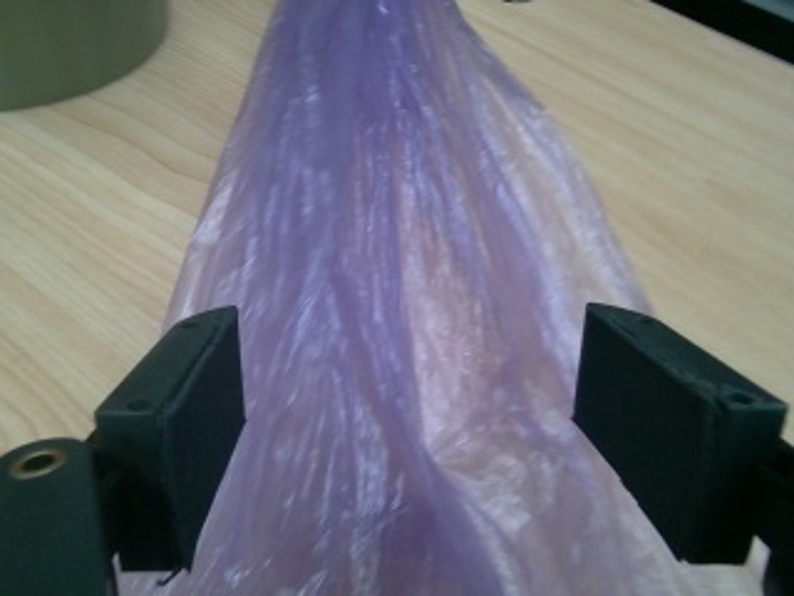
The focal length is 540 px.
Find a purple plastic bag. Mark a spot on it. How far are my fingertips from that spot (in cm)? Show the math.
Where the fingertips would meet: at (406, 339), depth ≈ 11.2 cm
Purple plastic bag: at (405, 249), depth ≈ 21.2 cm
Ahead = object depth − fingertip depth = 21.2 − 11.2 = 10.0 cm
Right of the fingertips ≈ 0.8 cm
Down from the fingertips ≈ -2.8 cm
Total distance = √(ahead² + right² + down²) = √(10.0² + 0.8² + (-2.8)²) = 10.4 cm
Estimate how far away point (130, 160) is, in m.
0.215
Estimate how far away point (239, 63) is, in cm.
26.5
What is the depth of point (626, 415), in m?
0.085
